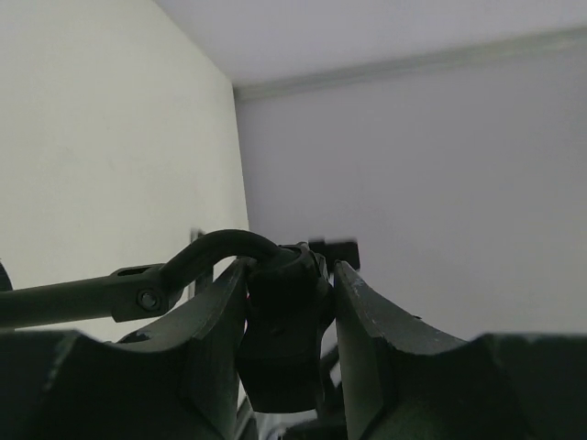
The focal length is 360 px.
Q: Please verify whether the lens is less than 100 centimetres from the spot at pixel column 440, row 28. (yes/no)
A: yes
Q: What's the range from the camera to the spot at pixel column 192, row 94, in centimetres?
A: It's 64.1 centimetres away.
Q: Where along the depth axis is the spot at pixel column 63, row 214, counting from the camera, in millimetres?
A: It's 321 millimetres away.
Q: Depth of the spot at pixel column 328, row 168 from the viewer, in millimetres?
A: Approximately 917 millimetres.
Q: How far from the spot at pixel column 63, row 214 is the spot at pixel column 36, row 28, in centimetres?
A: Close to 16.6 centimetres.
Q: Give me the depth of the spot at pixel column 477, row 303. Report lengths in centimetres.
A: It's roughly 88.1 centimetres from the lens.
